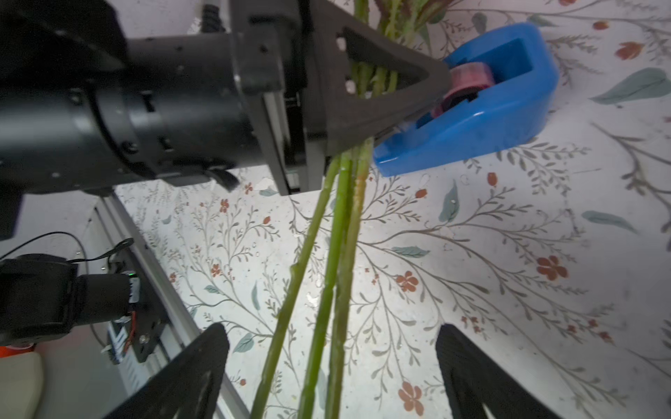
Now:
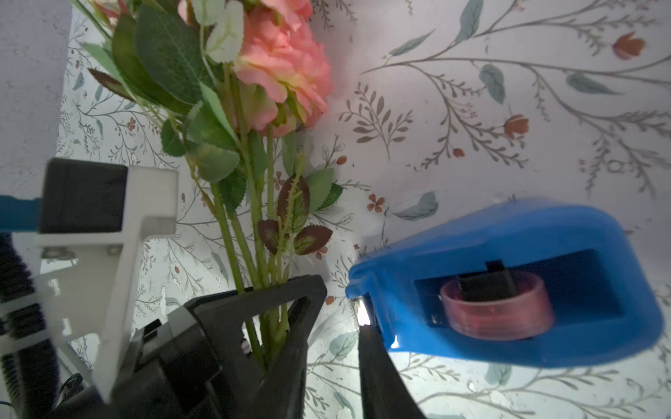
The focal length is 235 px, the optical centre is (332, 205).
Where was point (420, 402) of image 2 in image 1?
[388, 239]
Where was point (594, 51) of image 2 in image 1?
[547, 2]
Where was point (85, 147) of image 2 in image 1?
hidden
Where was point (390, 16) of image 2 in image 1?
out of view
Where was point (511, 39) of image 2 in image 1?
out of view
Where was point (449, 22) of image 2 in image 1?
out of view
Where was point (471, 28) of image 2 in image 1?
out of view
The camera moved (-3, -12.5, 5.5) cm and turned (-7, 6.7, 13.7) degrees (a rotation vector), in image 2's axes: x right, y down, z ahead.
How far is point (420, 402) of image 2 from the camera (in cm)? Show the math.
Same point in image 1: (388, 239)
Lens distortion: small, but non-square pixels can throw off triangulation
Estimated depth ≈ 15.0 cm
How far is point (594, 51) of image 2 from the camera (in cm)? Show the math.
Same point in image 1: (547, 2)
Lens distortion: small, but non-square pixels can throw off triangulation
Estimated depth ≈ 11.8 cm
